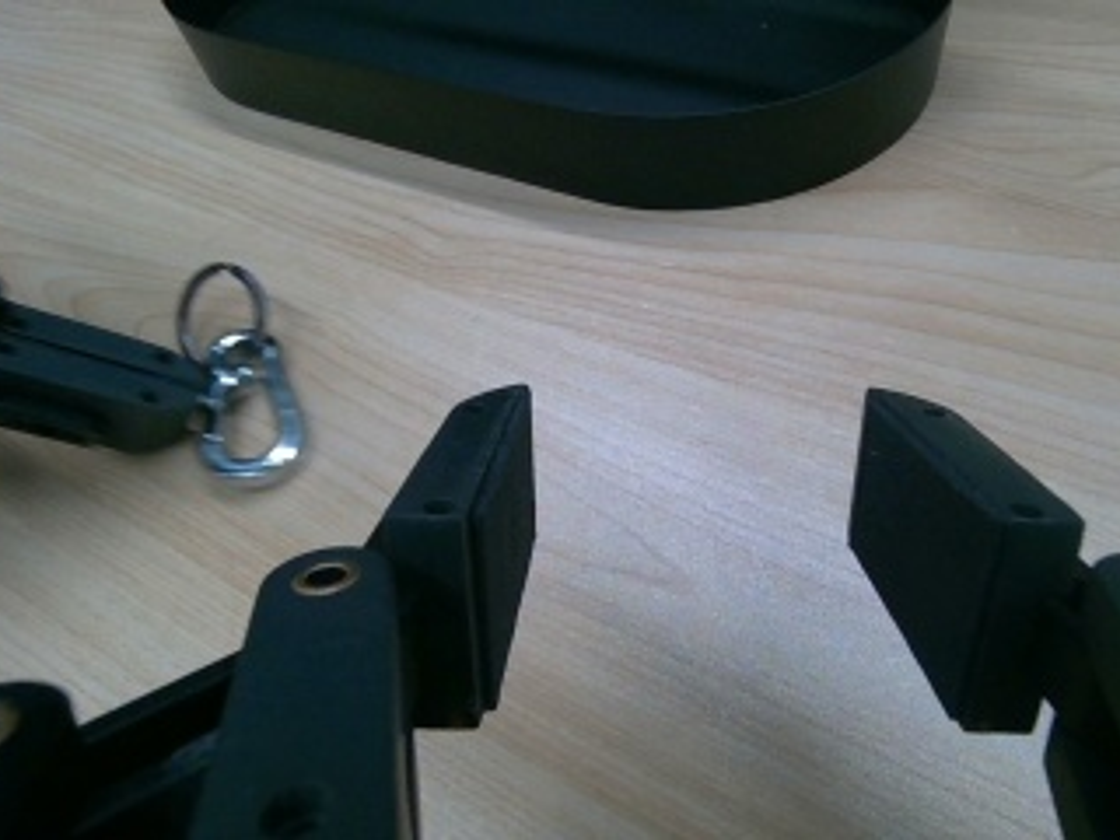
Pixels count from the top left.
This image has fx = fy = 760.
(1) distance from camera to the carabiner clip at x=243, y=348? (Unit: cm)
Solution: Close to 19.9 cm.
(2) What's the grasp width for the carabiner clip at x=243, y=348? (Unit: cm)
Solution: It measures about 2.3 cm.
